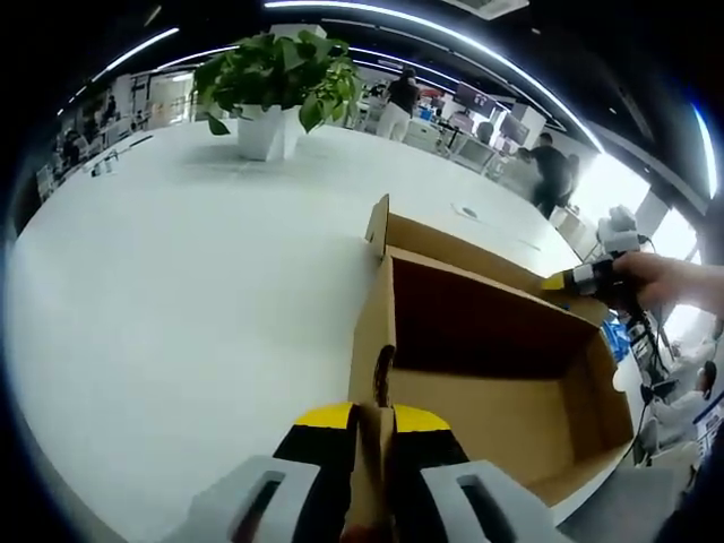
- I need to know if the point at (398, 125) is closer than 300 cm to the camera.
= yes
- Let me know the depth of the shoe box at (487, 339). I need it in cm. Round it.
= 19
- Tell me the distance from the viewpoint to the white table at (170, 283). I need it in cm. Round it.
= 18
